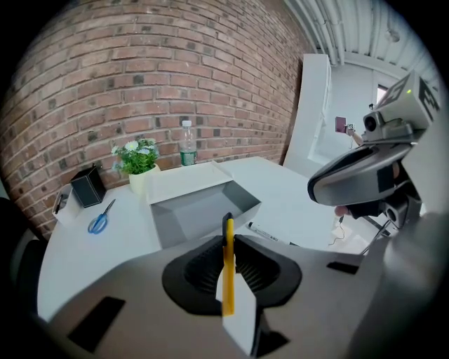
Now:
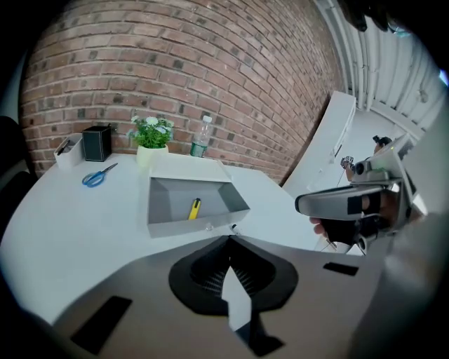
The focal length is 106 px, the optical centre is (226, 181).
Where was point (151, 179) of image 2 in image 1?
[151, 206]
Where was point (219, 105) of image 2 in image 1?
[194, 105]
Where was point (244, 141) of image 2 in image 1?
[232, 133]
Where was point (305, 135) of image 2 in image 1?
[290, 107]
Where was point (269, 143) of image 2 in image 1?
[257, 126]
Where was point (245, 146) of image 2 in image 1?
[235, 137]
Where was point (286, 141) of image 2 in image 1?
[273, 118]
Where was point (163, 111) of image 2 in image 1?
[141, 131]
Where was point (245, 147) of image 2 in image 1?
[235, 138]
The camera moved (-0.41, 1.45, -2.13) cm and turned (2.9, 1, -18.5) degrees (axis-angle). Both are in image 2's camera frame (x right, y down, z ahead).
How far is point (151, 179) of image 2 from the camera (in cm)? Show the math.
Match in image 1: (151, 206)
Lens distortion: too large to triangulate
Depth ≈ 22.3 cm
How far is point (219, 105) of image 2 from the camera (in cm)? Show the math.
Match in image 1: (194, 105)
Lens distortion: too large to triangulate
Depth ≈ 44.6 cm
